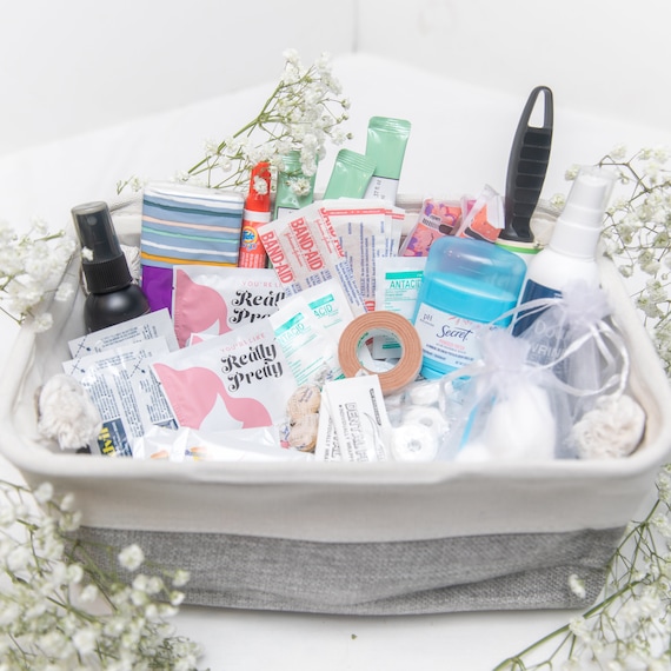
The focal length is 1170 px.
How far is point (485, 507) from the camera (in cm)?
65.6
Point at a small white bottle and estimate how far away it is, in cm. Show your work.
Pixel: (570, 243)
Endpoints: (518, 334), (606, 171)
Apparent span = √((606 − 518)² + (334 − 171)²) = 185 px
Physical span ≈ 11.7 cm
Distance = focal length × physical span ÷ apparent span = 1170 × 11.7 ÷ 185 = 74.0 cm
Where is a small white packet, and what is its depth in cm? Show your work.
Pixel: (216, 445)
Endpoints: (133, 445), (312, 457)
Apparent span = √((312 − 133)² + (457 − 445)²) = 179 px
Physical span ≈ 11.2 cm
Distance = focal length × physical span ÷ apparent span = 1170 × 11.2 ÷ 179 = 73.2 cm
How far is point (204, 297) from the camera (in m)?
0.817
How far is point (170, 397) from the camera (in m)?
0.766
